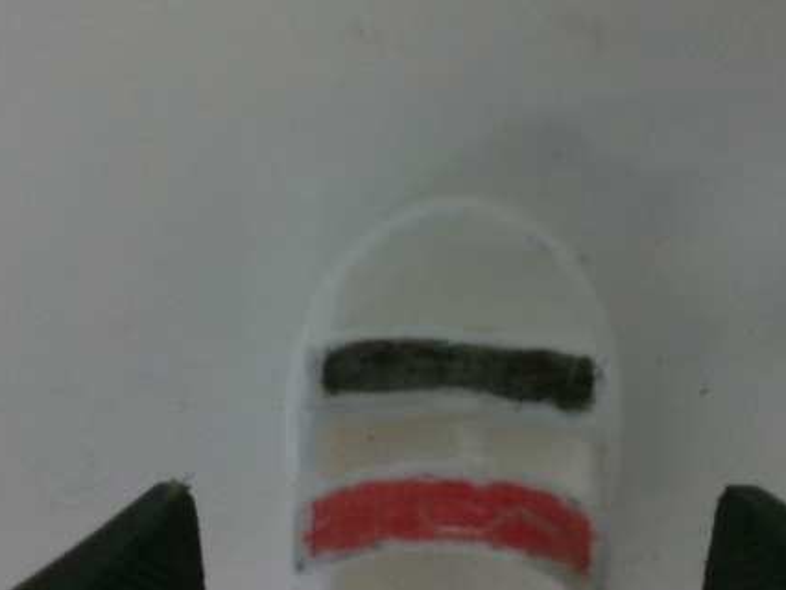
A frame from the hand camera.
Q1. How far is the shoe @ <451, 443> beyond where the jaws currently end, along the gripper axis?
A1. 1.4 centimetres

